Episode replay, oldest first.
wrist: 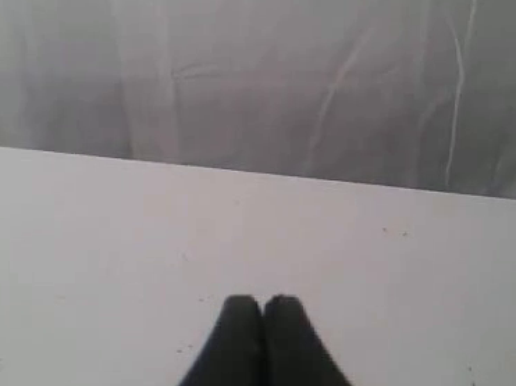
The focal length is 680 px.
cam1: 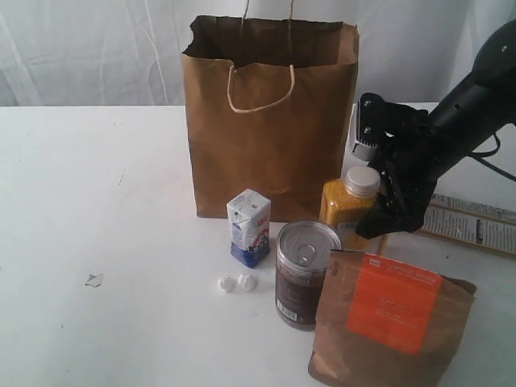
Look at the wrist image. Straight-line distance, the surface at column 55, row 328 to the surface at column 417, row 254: 0.312 metres.
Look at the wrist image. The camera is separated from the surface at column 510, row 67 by 0.716 metres.
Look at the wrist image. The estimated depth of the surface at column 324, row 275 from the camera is 0.584 metres.
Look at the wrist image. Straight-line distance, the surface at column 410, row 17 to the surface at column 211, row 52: 0.224 metres.
